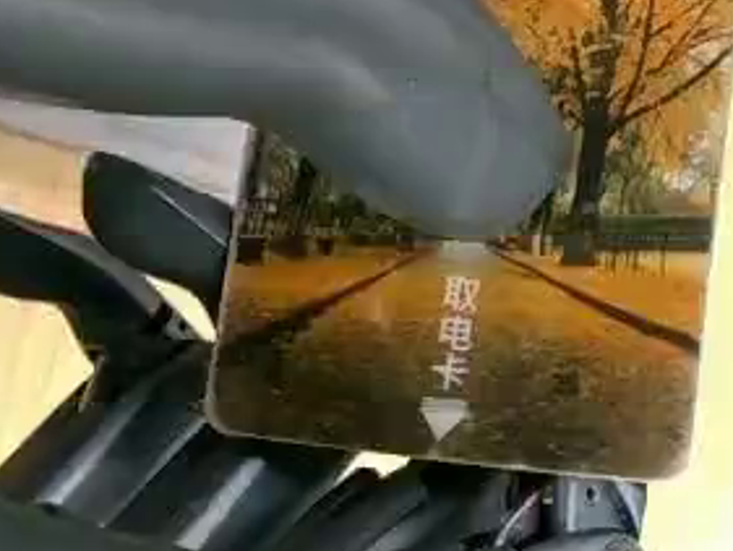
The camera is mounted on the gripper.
- What distance separates the point at (371, 296) from the camera, in meters? Reply in plain English.
- Its depth is about 0.122m.
- If you measured straight from the point at (384, 382) to the point at (371, 296) with a ruler, what would you get, in meters? Reply in plain English.
- About 0.009m, straight-line.
- Camera-to-point at (384, 382) range, in meters? Reply in plain English.
- Depth: 0.121m.
